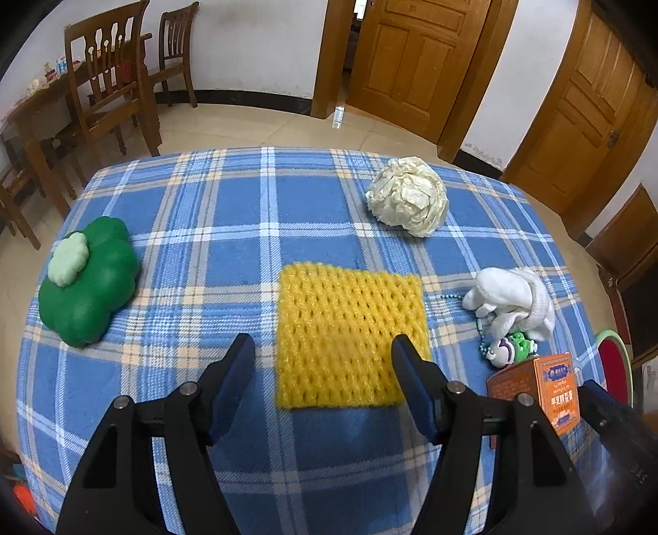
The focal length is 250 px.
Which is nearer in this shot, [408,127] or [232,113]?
[232,113]

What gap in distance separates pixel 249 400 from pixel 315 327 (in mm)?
50

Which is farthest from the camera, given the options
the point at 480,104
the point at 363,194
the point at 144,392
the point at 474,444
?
the point at 480,104

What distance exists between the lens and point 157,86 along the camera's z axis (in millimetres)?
1342

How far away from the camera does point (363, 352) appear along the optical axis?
12.2 centimetres

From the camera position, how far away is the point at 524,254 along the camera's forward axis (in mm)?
198

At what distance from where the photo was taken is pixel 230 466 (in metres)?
0.089

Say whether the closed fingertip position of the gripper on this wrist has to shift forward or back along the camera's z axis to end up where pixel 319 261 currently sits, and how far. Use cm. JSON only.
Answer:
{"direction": "forward", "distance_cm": 2.9}

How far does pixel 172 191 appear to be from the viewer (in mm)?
180

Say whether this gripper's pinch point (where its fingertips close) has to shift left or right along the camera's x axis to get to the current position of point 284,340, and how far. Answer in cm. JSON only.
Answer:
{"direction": "left", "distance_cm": 2.1}

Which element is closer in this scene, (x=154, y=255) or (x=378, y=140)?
(x=154, y=255)

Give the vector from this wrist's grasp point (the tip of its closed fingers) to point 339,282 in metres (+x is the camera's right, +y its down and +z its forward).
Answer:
(0.008, -0.029, 0.009)

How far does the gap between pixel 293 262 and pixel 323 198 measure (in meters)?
0.073

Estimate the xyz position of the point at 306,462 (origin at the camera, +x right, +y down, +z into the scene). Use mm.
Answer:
(-9, 91, 96)

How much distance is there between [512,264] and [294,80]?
1.685 metres

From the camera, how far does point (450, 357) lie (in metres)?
0.135

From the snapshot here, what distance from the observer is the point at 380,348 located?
0.124 m

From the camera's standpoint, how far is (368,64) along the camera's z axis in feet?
4.375

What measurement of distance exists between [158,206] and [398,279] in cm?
19.0

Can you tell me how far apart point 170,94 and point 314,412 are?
7.917 ft

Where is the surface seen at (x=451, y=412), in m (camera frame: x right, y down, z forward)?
(0.039, 0.044, 0.063)

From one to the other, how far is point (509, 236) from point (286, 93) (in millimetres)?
1701

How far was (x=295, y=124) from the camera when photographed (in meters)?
1.377

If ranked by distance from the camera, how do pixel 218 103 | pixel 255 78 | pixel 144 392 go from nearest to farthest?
pixel 144 392, pixel 255 78, pixel 218 103

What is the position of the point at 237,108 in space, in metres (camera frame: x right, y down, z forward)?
(-0.639, -1.183, 1.469)

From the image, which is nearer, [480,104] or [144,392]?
[144,392]

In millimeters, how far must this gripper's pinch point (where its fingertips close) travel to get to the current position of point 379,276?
48
